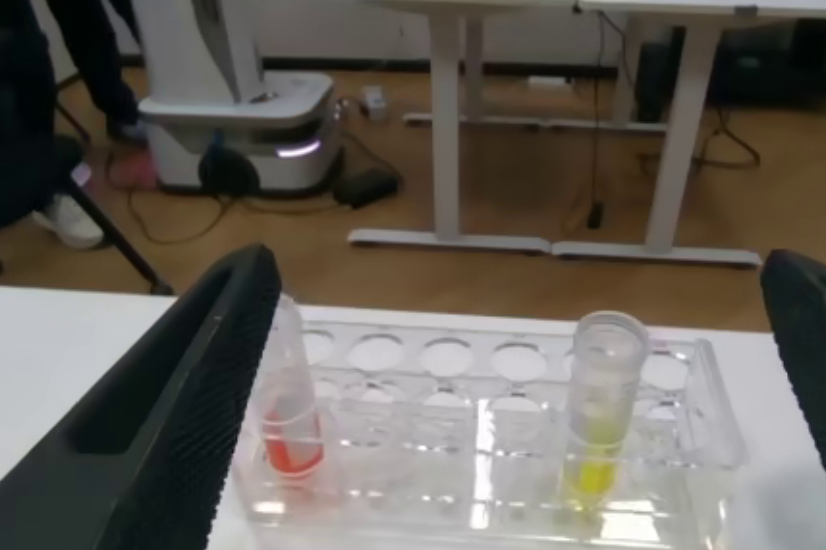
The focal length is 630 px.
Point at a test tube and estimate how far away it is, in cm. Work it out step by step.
Position in the image: (608, 338)
Edge pixels: (570, 397), (632, 414)
Size in the image = sqrt((632 - 570)^2 + (414 - 397)^2) = 64 px
Actual size ≈ 2.7 cm
Depth = focal length * actual size / size in the image = 630 * 2.7 / 64 = 26.6 cm
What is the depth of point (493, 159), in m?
2.340
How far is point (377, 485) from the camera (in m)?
0.332
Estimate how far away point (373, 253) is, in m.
1.813
